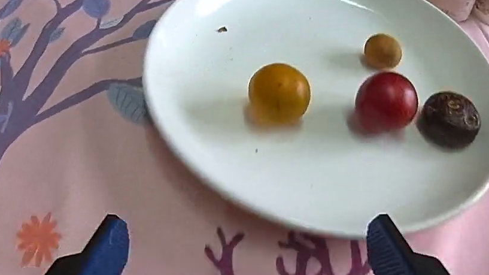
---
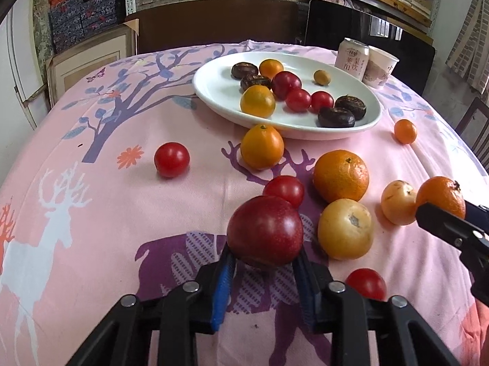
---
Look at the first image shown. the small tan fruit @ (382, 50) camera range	10 in
